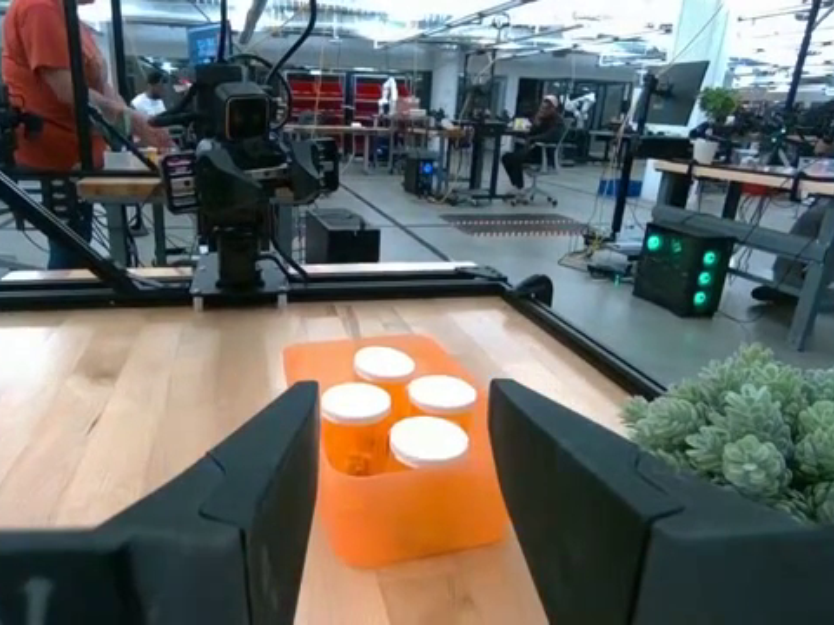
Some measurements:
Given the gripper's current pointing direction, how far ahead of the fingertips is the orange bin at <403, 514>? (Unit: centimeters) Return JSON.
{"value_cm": 15.7}
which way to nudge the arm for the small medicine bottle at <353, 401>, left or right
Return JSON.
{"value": "left"}
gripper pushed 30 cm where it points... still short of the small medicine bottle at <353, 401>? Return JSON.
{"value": false}
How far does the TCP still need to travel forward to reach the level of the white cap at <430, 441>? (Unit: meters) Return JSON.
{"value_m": 0.187}
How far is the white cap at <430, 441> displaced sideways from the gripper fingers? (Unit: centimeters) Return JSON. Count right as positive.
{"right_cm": 2.9}
